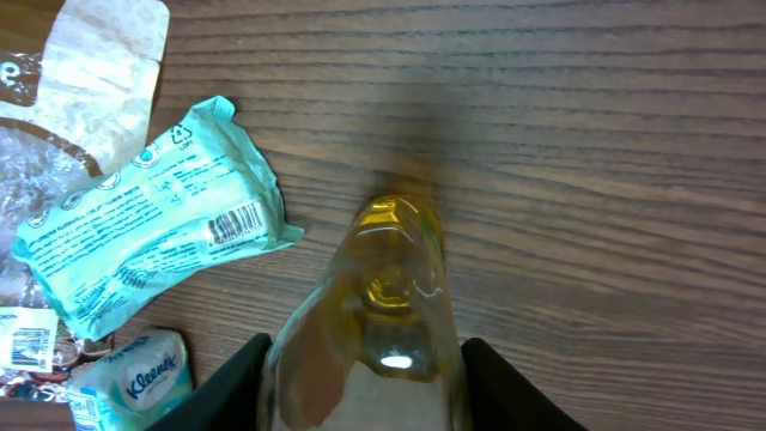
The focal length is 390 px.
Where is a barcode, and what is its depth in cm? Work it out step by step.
Pixel: (237, 222)
Edge pixels: (211, 233), (259, 214)
Span in the image = sqrt((259 - 211)**2 + (233 - 214)**2) = 52 px
Physical span ~ 2.4 cm
Distance from the camera = focal length * physical span / span in the image = 390 * 2.4 / 52 = 18.0 cm
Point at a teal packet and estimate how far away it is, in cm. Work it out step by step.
Pixel: (182, 214)
Edge pixels: (45, 294), (265, 161)
Span in the image = sqrt((265 - 45)**2 + (294 - 161)**2) = 257 px
Physical span ~ 12.3 cm
Distance from the camera = focal length * physical span / span in the image = 390 * 12.3 / 257 = 18.7 cm
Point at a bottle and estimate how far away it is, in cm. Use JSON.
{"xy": [365, 372], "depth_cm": 7.8}
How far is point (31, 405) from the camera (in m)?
0.24
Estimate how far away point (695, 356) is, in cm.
19.1
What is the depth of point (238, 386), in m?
0.07
